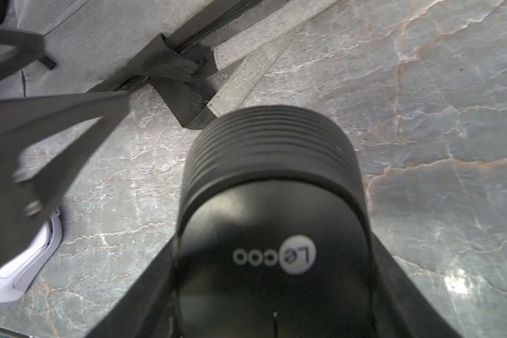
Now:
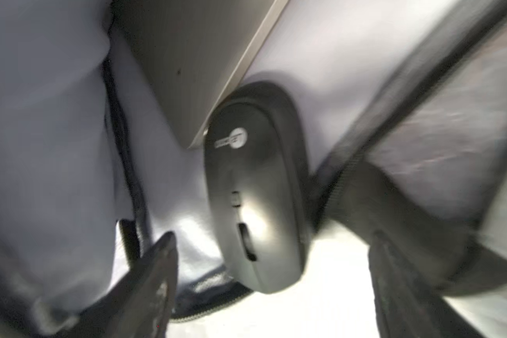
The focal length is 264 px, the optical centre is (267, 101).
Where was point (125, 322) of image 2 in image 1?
on the gripper
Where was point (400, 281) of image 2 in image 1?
on the gripper
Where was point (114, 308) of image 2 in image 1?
on the gripper
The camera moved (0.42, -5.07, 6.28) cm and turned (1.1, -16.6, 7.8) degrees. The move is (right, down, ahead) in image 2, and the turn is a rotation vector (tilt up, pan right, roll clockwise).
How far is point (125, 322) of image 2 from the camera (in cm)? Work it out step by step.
Same point in image 1: it moves with the camera, so can't triangulate
Depth by eye ~ 6.4 cm
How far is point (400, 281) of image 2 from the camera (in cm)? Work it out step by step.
Same point in image 1: it moves with the camera, so can't triangulate
Depth by eye ~ 7.4 cm
